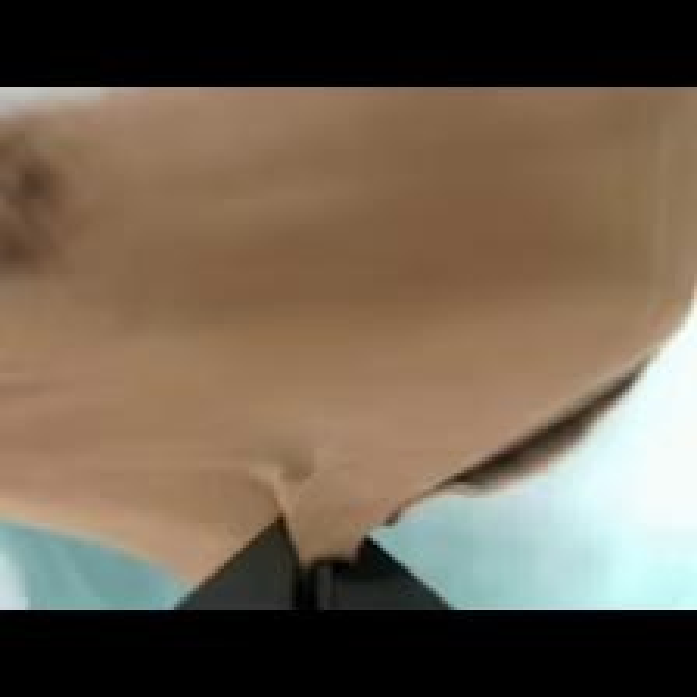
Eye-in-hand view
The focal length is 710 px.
distance camera the point at (642, 390)
(in cm) Reply in plain English.
The photo places the point at (642, 390) at a depth of 31.8 centimeters.
Which is the closer of the two, the point at (378, 567) or the point at (654, 567)? Reply in plain English.
For the point at (378, 567) versus the point at (654, 567), closer to the camera is the point at (378, 567).
Depth of the point at (630, 490) from the viewer in cm? Reply in plain English.
Looking through the camera, the point at (630, 490) is about 32.4 centimeters away.
Report the depth value at the point at (614, 462). (in cm) Reply in plain English.
From the viewpoint of this photo, the point at (614, 462) is 32.6 centimeters away.
what is distance of the point at (645, 583) to the camera
(in cm) Reply in plain English.
From the viewpoint of this photo, the point at (645, 583) is 32.3 centimeters away.
